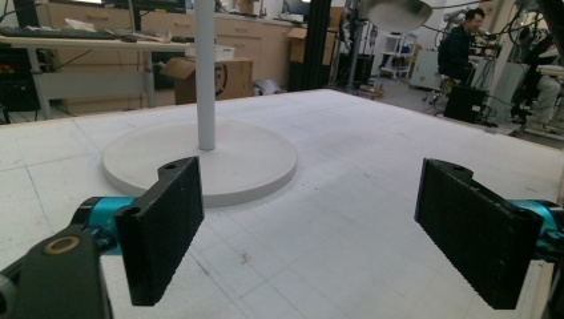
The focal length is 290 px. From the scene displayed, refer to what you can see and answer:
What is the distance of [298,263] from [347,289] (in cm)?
3.6

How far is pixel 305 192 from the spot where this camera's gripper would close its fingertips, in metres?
0.18

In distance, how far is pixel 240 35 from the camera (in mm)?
2872

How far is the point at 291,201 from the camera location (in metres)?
0.27

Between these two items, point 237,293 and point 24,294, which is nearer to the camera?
point 24,294

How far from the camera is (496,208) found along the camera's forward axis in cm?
7.2

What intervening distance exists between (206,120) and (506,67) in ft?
11.69

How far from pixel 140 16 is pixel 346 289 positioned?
2185mm

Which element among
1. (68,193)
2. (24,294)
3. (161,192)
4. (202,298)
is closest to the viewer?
(24,294)

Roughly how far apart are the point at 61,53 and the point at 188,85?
2.935 feet

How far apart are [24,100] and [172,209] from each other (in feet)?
8.18

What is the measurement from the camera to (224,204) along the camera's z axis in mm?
252

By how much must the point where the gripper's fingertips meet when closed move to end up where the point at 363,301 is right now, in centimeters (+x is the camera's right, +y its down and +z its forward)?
(4.1, 8.0, 6.3)

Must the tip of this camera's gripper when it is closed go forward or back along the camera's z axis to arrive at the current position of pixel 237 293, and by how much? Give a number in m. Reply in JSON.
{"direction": "forward", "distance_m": 0.059}

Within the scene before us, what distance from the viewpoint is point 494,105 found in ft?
9.71

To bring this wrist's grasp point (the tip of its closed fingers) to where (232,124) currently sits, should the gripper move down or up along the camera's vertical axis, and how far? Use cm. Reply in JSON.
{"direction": "up", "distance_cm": 5.9}

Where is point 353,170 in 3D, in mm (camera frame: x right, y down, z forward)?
(85, 13, 349)

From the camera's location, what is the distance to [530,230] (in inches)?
2.60

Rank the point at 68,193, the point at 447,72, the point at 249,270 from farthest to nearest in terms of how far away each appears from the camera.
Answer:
the point at 447,72, the point at 68,193, the point at 249,270

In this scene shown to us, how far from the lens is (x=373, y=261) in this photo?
0.21 meters

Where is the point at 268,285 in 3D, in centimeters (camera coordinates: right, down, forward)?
(-0.9, 7.9, 18.0)

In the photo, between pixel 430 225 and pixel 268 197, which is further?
pixel 268 197

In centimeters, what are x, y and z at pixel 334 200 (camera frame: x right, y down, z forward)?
(5.1, 3.9, 28.2)

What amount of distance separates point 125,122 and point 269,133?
21.1 centimetres

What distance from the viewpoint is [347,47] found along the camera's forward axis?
353.0cm

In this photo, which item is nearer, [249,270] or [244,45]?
[249,270]

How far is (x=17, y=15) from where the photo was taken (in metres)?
1.43
